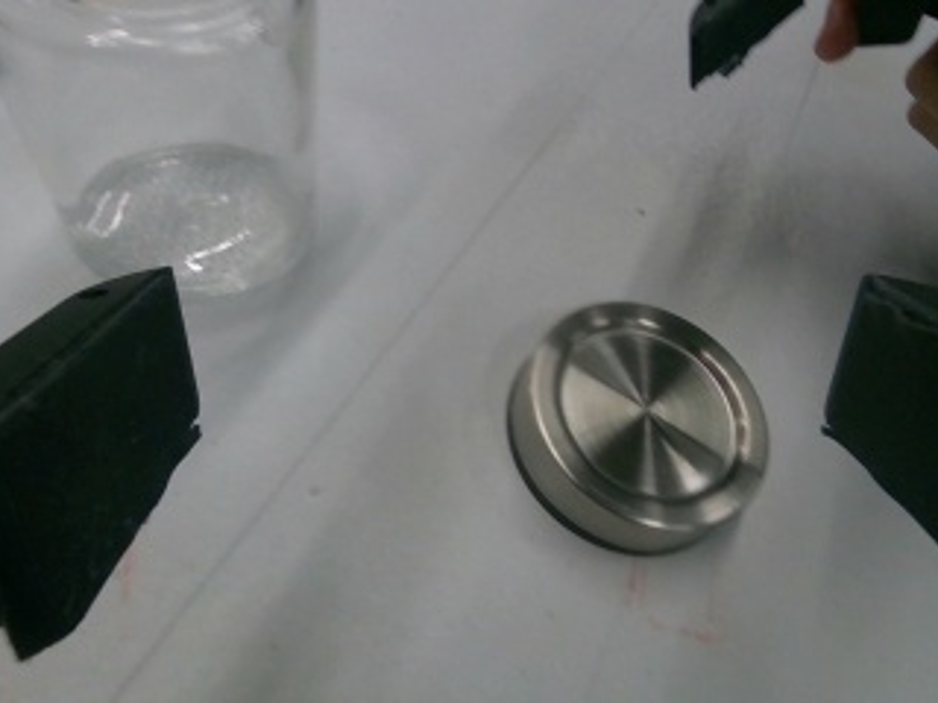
Prompt: Width of the round brushed-metal lid please.
Response: 68 millimeters

Prompt: From this vantage point, how far off is the round brushed-metal lid?
Response: 176 millimeters

